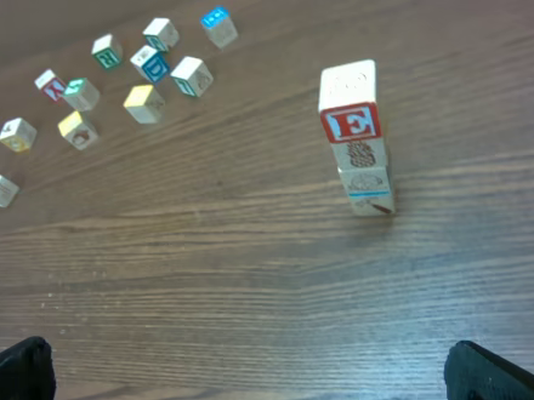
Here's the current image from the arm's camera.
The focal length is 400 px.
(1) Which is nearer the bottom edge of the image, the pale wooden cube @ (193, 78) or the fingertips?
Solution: the fingertips
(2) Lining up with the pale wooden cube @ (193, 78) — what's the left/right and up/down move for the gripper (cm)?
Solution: left: 7.4; up: 3.0
